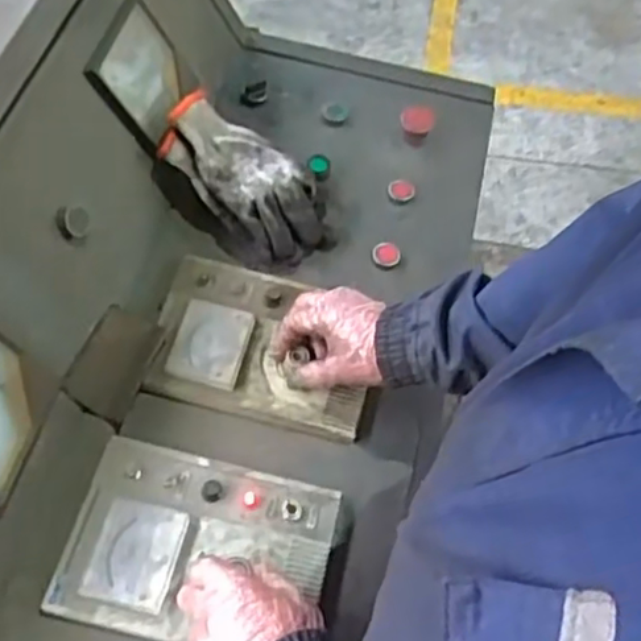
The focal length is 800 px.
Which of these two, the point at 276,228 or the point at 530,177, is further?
the point at 530,177

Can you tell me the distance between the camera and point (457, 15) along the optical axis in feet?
7.681

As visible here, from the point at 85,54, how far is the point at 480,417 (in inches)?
23.67

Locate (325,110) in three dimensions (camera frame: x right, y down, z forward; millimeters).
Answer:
(6, -252, 955)

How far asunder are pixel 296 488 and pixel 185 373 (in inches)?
6.09

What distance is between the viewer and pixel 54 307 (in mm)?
741

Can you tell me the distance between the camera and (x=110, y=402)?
2.505 ft

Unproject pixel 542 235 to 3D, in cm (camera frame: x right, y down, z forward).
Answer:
(63.2, -24.2, 226.2)

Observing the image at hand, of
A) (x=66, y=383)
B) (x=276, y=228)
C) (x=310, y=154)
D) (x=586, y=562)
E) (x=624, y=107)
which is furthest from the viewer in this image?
(x=624, y=107)

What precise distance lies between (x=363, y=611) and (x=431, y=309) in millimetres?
259

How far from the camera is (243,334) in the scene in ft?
2.609

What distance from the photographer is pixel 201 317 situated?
31.83 inches

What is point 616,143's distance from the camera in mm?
2252

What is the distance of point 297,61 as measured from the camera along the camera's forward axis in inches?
40.20

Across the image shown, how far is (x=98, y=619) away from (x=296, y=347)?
0.287 metres

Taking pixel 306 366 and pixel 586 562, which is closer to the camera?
pixel 586 562

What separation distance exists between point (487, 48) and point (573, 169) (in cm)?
44.5

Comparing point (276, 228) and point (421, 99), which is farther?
point (421, 99)

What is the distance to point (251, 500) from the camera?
707mm

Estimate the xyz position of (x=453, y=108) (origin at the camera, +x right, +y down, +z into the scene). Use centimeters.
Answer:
(16.0, -25.5, 95.8)

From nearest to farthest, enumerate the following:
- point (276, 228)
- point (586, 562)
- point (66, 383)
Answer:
point (586, 562), point (66, 383), point (276, 228)

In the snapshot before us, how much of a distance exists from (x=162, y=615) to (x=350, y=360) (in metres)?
0.257

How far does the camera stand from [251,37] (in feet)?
3.351
